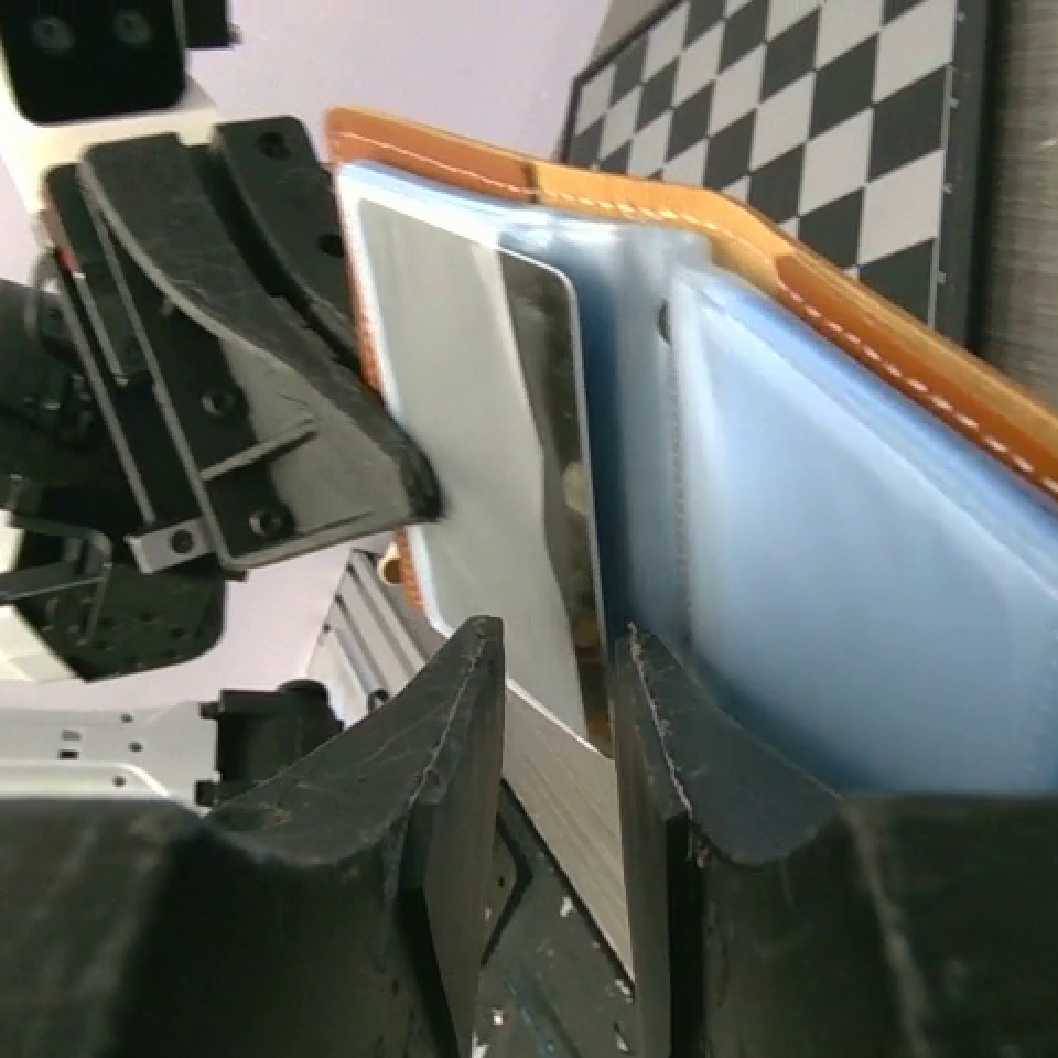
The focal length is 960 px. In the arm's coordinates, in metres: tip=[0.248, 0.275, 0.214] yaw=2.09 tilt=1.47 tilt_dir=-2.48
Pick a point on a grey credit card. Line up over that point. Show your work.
Grey credit card: at (486, 430)
Where the gripper would land: (571, 643)
Offset right in the image ≈ 0.008 m, after correcting for the viewing angle (in raw pixels, the point is left of the landing spot)
Offset up in the image ≈ 0.028 m
Image right, in the arm's axes = (cos(yaw), sin(yaw)) = (cos(2.09), sin(2.09)) = (-0.496, 0.868)
Image up, in the arm's axes = (-sin(yaw), cos(yaw)) = (-0.868, -0.496)
Move = offset right · image right + offset up · image up = 0.008 · (-0.496, 0.868) + 0.028 · (-0.868, -0.496) = (-0.028, -0.007) m
New position = tip + move = (0.248, 0.275) + (-0.028, -0.007) = (0.220, 0.268) m
Length of the move = √((-0.028)² + (-0.007)²) = 0.029 m
Lined up before moving (within 0.02 m)? 0.029 ≥ 0.02, so no
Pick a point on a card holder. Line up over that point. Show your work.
Card holder: at (1056, 486)
Where the gripper would land: (571, 643)
Offset right in the image ≈ 0.080 m
Offset up in the image ≈ -0.013 m, after correcting for the viewing angle (in raw pixels, the point is above the landing spot)
Image right, in the arm's axes = (cos(yaw), sin(yaw)) = (cos(2.09), sin(2.09)) = (-0.496, 0.868)
Image up, in the arm's axes = (-sin(yaw), cos(yaw)) = (-0.868, -0.496)
Move = offset right · image right + offset up · image up = 0.080 · (-0.496, 0.868) + (-0.013) · (-0.868, -0.496) = (-0.028, 0.076) m
New position = tip + move = (0.248, 0.275) + (-0.028, 0.076) = (0.220, 0.351) m
Length of the move = √((-0.028)² + 0.076²) = 0.081 m
Lined up before moving (within 0.02 m)? 0.081 ≥ 0.02, so no
